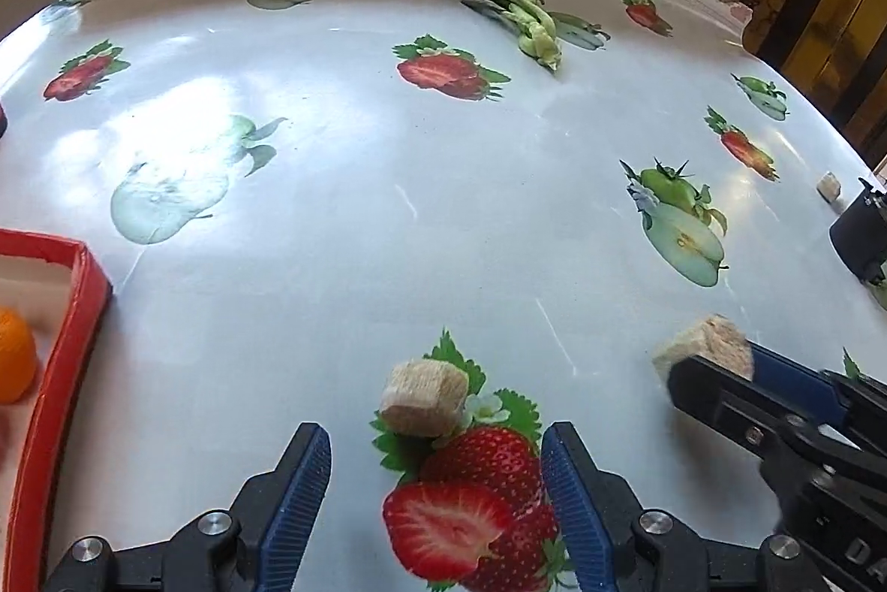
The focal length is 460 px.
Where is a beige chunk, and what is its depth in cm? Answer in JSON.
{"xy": [426, 391], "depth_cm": 13.3}
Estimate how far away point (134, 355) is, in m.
0.143
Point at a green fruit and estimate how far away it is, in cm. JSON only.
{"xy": [676, 234], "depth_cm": 22.9}
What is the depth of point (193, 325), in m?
0.153
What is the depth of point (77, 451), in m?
0.120
